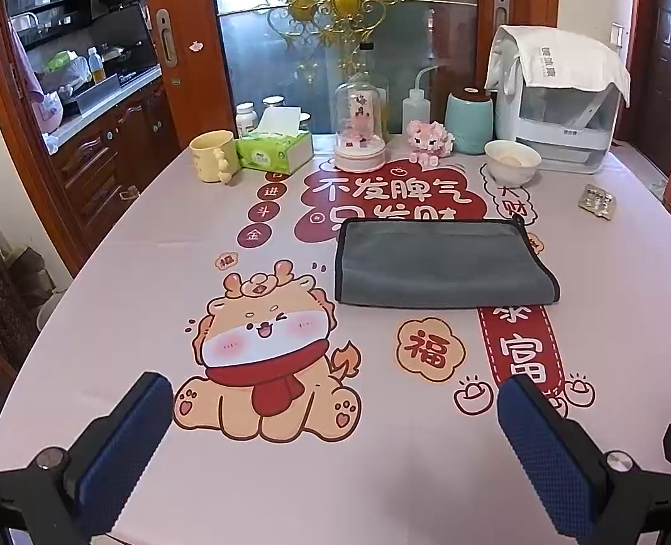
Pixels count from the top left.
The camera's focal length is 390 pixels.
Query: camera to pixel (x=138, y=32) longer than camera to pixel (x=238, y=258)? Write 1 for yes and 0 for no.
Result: 1
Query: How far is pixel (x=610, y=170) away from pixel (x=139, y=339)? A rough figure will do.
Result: Just about 102 cm.
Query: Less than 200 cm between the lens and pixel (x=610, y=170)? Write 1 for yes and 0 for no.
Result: 1
